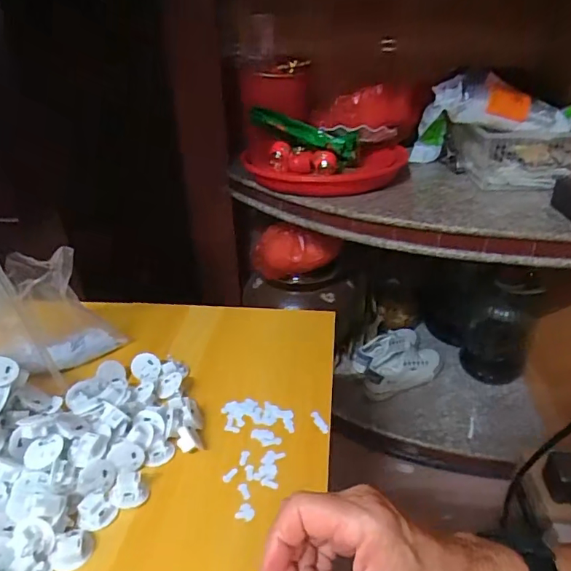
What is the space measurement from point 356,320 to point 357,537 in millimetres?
1118

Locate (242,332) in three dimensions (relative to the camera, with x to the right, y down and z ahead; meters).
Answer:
(-0.063, 0.069, 0.695)

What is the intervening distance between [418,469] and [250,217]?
2.337 ft

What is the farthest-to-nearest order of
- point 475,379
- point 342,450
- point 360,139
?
point 475,379
point 342,450
point 360,139

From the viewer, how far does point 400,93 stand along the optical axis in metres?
1.073

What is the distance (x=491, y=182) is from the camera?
0.943 metres

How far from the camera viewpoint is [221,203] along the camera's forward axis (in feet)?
3.765

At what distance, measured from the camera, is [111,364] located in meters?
0.543

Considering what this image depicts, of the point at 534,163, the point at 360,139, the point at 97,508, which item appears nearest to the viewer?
the point at 97,508

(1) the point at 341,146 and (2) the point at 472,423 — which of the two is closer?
(1) the point at 341,146

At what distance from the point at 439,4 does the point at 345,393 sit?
2.804 ft

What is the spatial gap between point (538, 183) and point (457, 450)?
60.1 cm

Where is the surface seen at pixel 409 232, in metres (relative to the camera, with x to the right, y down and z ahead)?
(0.217, -0.092, 0.828)

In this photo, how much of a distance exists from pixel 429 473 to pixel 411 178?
0.669 metres

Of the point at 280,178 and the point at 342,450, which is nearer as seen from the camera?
the point at 280,178

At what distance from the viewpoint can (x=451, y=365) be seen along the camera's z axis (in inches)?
50.84

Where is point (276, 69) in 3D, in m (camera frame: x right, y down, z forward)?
(-0.021, -0.502, 1.101)

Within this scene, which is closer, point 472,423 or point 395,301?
point 472,423

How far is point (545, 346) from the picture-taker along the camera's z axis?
1097mm

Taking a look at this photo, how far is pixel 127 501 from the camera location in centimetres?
40.4

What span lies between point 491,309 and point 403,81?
56.8cm

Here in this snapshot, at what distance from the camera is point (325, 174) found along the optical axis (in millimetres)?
949

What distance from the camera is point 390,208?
35.09 inches
